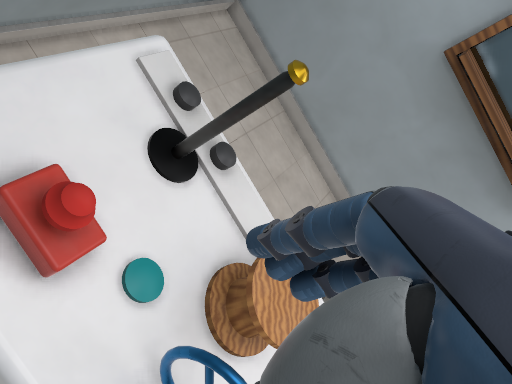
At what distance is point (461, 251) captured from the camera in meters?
0.078

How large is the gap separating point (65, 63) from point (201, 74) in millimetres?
1642

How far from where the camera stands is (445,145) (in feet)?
7.846

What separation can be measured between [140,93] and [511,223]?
7.519 feet

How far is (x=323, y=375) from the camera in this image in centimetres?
7.7

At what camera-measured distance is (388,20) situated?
2.275 metres

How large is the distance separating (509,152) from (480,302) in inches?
90.74

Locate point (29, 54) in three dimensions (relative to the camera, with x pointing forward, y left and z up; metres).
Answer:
(1.628, 0.854, 0.518)

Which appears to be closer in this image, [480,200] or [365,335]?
[365,335]

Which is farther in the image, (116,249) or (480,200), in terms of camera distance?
(480,200)

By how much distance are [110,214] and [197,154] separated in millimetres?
233

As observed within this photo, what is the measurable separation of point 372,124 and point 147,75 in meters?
1.944

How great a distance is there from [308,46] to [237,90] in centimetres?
50.2

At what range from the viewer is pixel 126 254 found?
26.84 inches

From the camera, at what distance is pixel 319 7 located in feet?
7.959

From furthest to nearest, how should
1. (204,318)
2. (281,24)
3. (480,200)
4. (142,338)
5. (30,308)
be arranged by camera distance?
(281,24), (480,200), (204,318), (142,338), (30,308)

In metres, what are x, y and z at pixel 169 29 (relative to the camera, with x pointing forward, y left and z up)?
(2.246, 0.450, 0.845)

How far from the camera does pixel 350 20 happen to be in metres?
2.371

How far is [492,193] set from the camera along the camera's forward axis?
2371mm

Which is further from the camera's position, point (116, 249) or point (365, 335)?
point (116, 249)

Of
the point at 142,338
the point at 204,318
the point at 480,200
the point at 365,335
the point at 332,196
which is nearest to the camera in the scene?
the point at 365,335

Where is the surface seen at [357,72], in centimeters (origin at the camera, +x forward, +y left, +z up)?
(246.9, -58.0, 68.3)

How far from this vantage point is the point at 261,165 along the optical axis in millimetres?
2415
